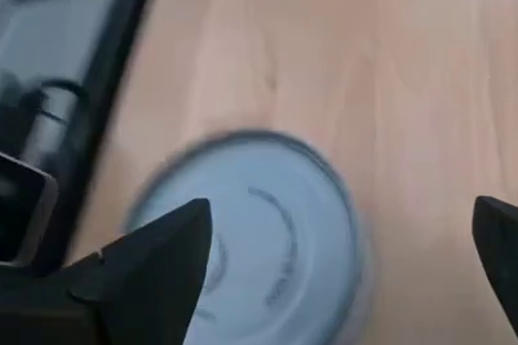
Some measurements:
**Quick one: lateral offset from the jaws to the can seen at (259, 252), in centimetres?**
2.6 to the left

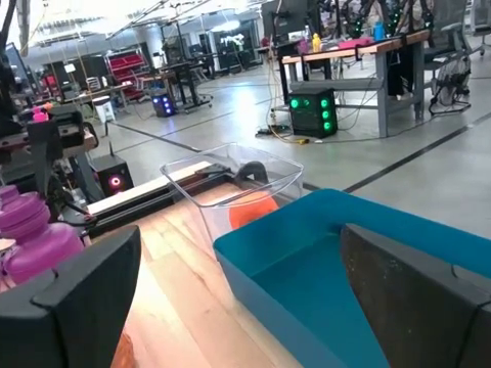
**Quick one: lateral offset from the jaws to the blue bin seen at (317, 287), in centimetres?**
10.6 to the right

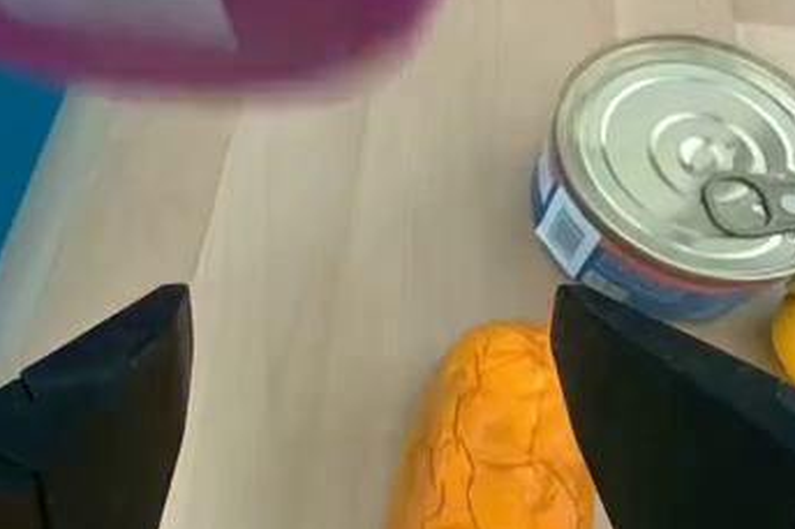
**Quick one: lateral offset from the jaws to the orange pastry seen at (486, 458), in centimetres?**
3.4 to the right

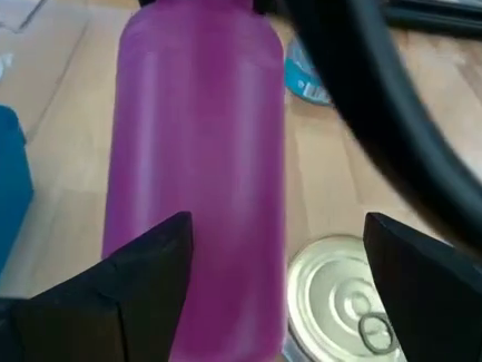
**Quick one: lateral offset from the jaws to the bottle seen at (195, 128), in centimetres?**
2.6 to the left

